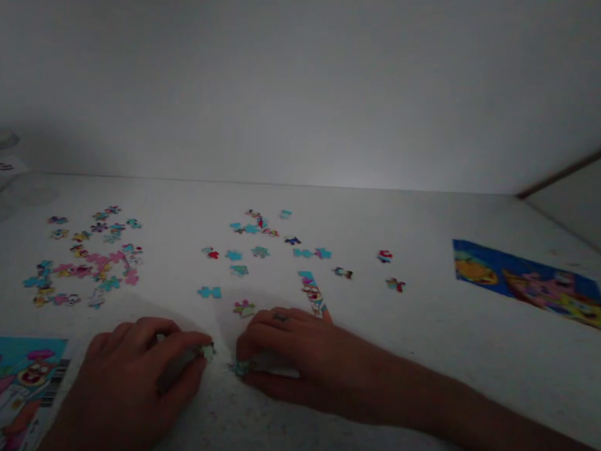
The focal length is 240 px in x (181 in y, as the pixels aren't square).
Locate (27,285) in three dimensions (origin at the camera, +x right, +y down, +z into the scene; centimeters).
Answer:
(-27.8, 8.6, 17.0)

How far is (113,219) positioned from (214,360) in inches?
10.20

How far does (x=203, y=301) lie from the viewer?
0.775 ft

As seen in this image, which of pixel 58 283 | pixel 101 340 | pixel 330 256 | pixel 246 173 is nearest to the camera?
pixel 101 340

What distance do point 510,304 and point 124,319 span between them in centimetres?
43.6

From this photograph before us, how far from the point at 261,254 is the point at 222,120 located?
0.29 meters

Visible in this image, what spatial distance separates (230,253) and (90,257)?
17.2cm

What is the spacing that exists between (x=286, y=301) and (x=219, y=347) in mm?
95

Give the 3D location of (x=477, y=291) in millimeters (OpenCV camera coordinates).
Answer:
(199, 107, 382)

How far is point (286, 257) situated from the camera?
323 mm

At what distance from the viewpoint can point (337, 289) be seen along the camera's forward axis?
12.18 inches

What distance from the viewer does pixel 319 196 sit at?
430 millimetres

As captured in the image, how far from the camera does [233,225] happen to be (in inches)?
13.24

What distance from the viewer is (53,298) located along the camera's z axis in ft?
0.57

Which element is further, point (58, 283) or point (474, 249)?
point (474, 249)

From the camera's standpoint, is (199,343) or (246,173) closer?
(199,343)

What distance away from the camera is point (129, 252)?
245mm

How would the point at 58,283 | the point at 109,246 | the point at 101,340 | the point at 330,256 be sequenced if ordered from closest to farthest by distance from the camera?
the point at 101,340 → the point at 58,283 → the point at 109,246 → the point at 330,256

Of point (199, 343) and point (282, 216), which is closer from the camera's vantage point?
point (199, 343)

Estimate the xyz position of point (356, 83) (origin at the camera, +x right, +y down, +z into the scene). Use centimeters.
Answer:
(7.7, -29.0, 43.7)

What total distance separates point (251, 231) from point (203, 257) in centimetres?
8.9

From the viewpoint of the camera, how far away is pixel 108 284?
0.21 meters

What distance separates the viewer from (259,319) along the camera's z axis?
0.21 m
